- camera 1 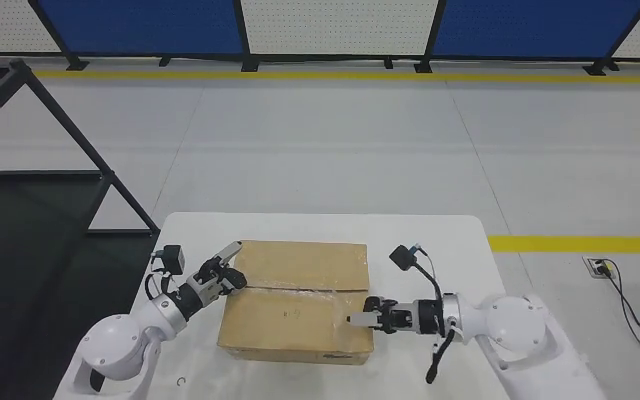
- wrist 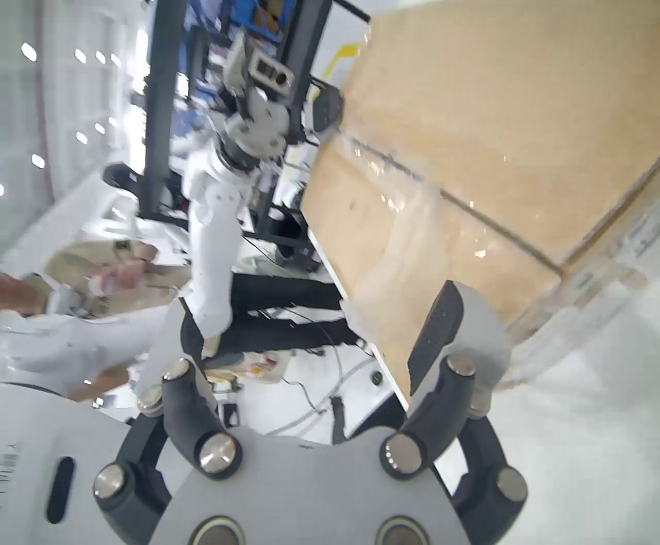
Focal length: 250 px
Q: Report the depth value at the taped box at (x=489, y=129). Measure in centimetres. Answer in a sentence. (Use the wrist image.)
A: The range from the camera to the taped box at (x=489, y=129) is 13.2 cm.
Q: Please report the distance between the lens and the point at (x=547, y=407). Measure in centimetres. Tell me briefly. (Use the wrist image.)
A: The point at (x=547, y=407) is at a depth of 22.4 cm.
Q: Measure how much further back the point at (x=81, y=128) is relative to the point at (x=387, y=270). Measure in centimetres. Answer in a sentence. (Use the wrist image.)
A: The extra depth of the point at (x=81, y=128) over the point at (x=387, y=270) is 393.3 cm.
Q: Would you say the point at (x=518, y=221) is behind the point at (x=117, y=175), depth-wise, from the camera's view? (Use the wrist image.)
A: no
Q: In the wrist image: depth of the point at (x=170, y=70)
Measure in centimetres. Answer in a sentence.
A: Relative to the camera, the point at (x=170, y=70) sits at a depth of 60.5 cm.
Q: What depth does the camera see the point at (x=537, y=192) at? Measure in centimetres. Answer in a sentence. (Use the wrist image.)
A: The camera sees the point at (x=537, y=192) at a depth of 10.9 cm.
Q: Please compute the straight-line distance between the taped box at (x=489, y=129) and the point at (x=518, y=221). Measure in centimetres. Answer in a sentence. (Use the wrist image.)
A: Measured point to point, the taped box at (x=489, y=129) and the point at (x=518, y=221) are 5.8 cm apart.
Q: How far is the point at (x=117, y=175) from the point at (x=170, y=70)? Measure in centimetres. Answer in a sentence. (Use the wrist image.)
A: The straight-line distance between the point at (x=117, y=175) and the point at (x=170, y=70) is 95.9 cm.
